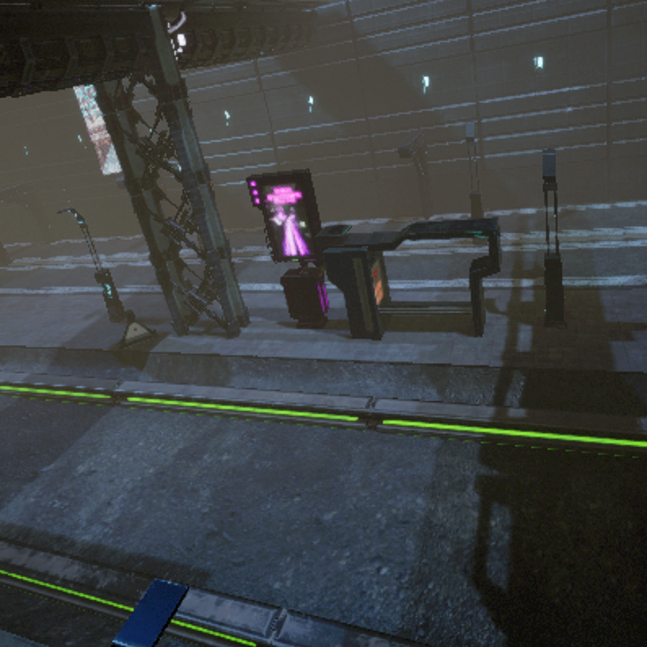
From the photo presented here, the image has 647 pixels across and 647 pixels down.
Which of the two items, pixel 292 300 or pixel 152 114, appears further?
pixel 152 114

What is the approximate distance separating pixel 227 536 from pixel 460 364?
8.16 meters

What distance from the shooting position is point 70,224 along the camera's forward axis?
4006cm

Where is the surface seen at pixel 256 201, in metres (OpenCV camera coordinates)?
(-2.39, -4.44, 18.29)

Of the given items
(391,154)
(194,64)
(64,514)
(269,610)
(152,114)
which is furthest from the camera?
(152,114)

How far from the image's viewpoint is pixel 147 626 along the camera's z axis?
4.49m

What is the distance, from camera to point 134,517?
15.2 metres

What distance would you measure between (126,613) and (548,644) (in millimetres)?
8711

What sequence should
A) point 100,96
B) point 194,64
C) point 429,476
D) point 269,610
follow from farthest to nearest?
point 194,64 > point 100,96 > point 429,476 > point 269,610

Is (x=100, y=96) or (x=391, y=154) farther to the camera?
(x=391, y=154)

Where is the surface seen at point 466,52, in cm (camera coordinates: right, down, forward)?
(711, -1345, 2419)

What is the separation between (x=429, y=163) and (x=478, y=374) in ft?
50.9

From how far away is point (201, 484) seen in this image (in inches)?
621

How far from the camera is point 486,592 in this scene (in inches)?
448

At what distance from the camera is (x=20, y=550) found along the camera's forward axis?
14.0 m

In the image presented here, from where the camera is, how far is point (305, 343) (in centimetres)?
1940

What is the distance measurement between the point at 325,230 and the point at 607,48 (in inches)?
650

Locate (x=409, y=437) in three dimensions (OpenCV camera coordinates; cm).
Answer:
(252, 320, 1568)

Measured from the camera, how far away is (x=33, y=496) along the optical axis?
1683 cm

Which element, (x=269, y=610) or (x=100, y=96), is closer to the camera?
(x=269, y=610)

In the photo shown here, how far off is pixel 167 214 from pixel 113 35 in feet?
70.3

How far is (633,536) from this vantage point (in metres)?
11.7

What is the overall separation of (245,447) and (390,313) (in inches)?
256
